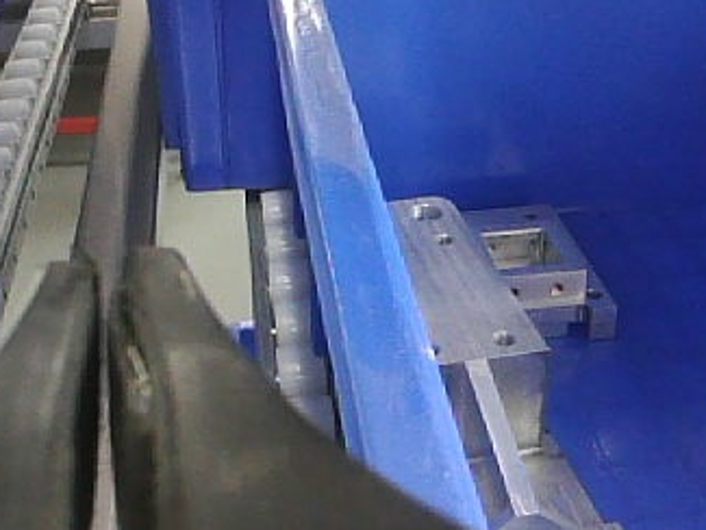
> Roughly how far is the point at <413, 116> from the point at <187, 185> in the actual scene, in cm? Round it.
Roughly 13 centimetres
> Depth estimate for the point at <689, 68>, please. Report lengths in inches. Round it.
Roughly 20 inches
